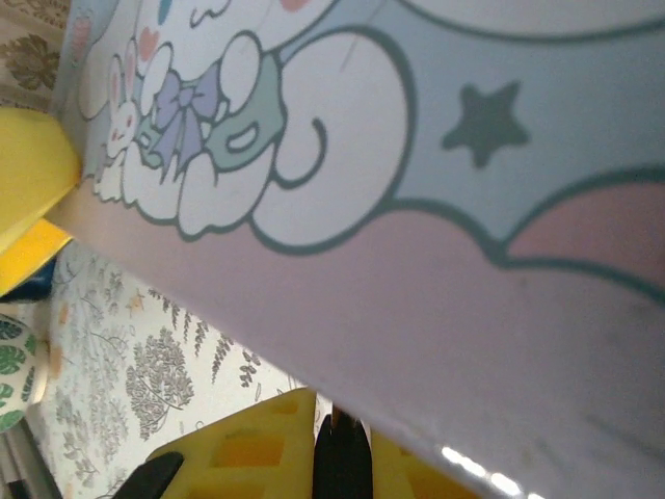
How far is the surface at (37, 425) from where the picture was taken?
Answer:
0.343 m
Which object has the greater depth, the surface at (142, 391) or the surface at (82, 338)?
Answer:
the surface at (82, 338)
How far away from the viewer does the surface at (369, 455) sit?
Answer:
0.076 m
So how far is the surface at (122, 381) from the surface at (369, 455)?
Answer:
0.212 m
Who is nearer to the camera, the surface at (19, 103) or the surface at (100, 348)?
Answer:
the surface at (100, 348)
More than 0.3 m between the camera and the surface at (122, 381)? Return a boolean.
Answer:
false
How far is it from the surface at (142, 391) over to the surface at (19, 103)?
Answer:
0.480 m
Next, the distance between the surface at (100, 348) and the surface at (37, 425).
Answer:
0.149 m
